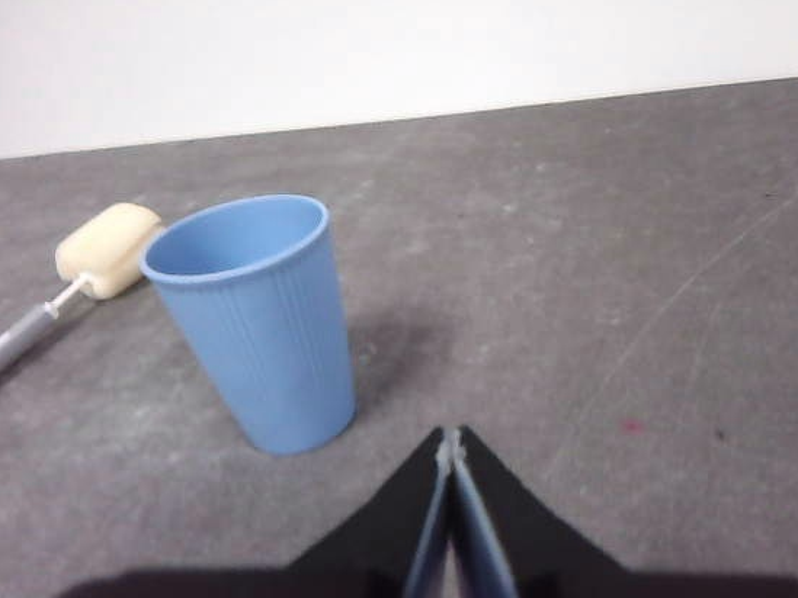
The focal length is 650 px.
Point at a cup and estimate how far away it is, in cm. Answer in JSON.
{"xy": [242, 272], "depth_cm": 25.5}
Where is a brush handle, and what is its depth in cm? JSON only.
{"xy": [25, 333], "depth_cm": 45.1}
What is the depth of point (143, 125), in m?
0.855
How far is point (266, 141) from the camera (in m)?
0.791
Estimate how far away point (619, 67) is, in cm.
69.6
